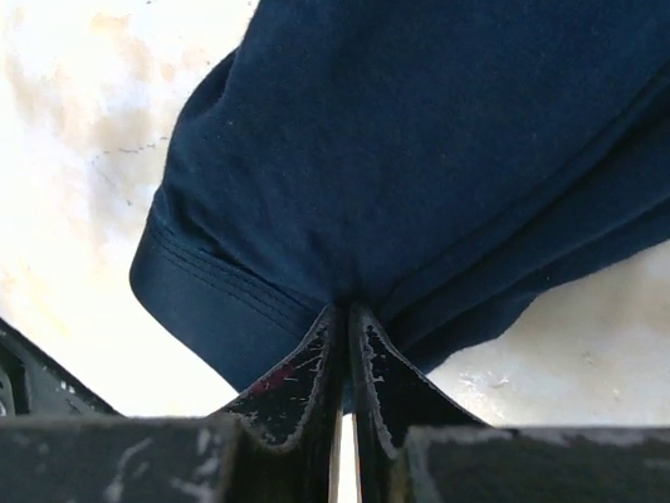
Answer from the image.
[request] what is distance of the spot at (63,335) to the camera
[reply] 10.7 in.
[request] What's the length of the vector from the spot at (328,156) to the spot at (162,103)?
[reply] 3.0 in.
[request] Can you tell how far the spot at (328,156) is from the camera?
[reply] 4.9 in.
[request] Now find how far the spot at (321,4) is from the spot at (503,72).
[reply] 1.6 in.
[request] The spot at (321,4) nearer to the lens than the spot at (159,99)? True or false?
[reply] True.
[request] Please report the distance between the lens and the spot at (503,72).
[reply] 3.9 in.
